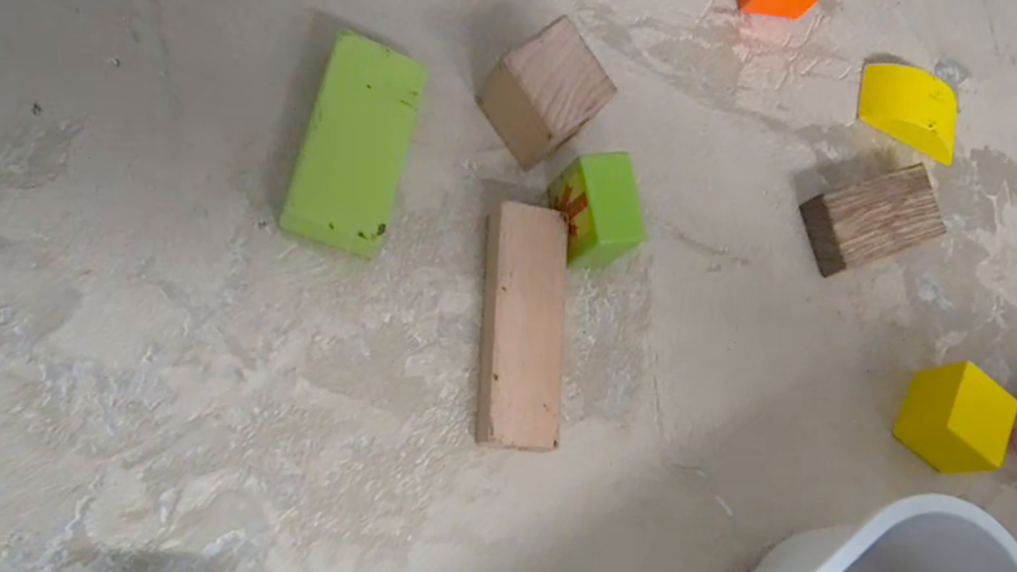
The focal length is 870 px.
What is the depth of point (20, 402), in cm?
22.9
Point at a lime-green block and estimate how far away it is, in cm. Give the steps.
Pixel: (340, 199)
Opposite edges: (326, 244), (387, 48)
Apparent span = √((387 − 326)² + (244 − 48)²) = 205 px
Real span ≈ 6.2 cm
Distance = focal length × real span / apparent span = 870 × 6.2 / 205 = 26.3 cm
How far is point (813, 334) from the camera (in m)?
0.340
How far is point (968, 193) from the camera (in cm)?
38.8
